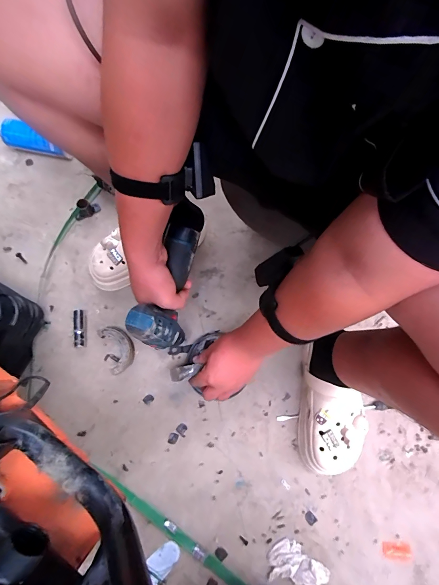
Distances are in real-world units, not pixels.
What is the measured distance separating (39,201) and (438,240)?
84.0 cm

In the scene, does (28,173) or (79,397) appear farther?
(28,173)

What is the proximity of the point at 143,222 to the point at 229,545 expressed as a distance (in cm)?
57.9

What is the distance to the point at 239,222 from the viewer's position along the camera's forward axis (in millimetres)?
756

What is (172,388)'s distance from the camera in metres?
0.64

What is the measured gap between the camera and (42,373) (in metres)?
0.64

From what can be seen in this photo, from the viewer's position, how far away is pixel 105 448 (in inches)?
23.35

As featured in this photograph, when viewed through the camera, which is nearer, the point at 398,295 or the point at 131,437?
the point at 398,295

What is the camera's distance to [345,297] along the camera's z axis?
283 millimetres

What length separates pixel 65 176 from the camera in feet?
2.57

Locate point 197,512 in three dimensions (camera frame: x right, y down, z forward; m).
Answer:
(-0.041, 0.403, 0.572)

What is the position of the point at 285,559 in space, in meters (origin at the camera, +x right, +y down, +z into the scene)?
(0.115, 0.470, 0.548)

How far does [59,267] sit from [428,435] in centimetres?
85.2

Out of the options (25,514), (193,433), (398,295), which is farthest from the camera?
(193,433)

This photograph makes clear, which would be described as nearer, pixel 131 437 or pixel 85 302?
pixel 131 437

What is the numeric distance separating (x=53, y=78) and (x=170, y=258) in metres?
0.24

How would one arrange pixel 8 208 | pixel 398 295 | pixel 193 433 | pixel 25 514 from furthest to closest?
1. pixel 8 208
2. pixel 193 433
3. pixel 25 514
4. pixel 398 295

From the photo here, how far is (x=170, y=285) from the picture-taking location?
1.465ft

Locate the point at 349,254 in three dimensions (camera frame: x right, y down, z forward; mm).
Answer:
(111, -32, 267)

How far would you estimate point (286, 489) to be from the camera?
58.9 cm

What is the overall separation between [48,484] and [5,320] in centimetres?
28.3

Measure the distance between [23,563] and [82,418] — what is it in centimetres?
33.3

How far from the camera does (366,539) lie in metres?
0.56
